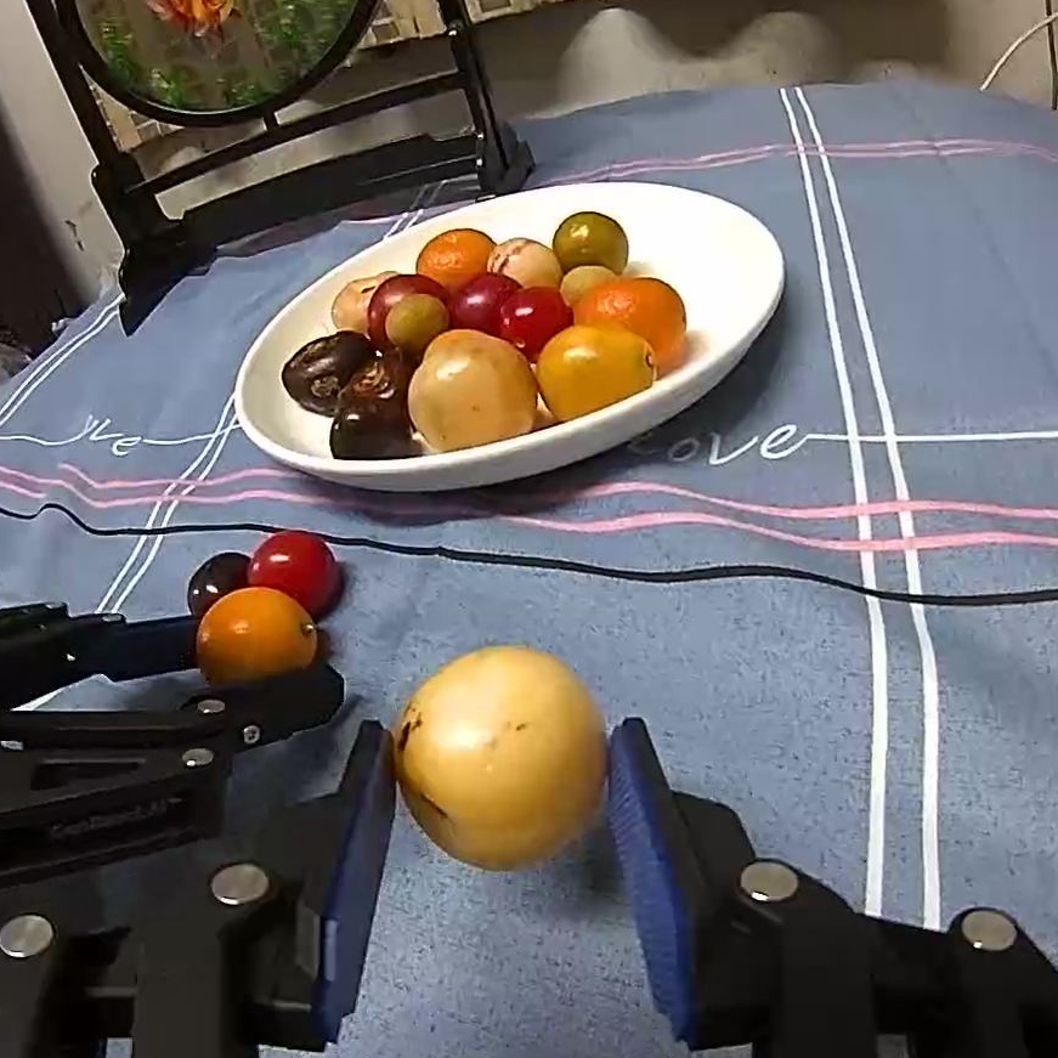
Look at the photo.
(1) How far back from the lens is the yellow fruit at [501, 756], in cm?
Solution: I'd estimate 11.1 centimetres.
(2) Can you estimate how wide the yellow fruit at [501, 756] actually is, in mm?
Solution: Just about 35 millimetres.
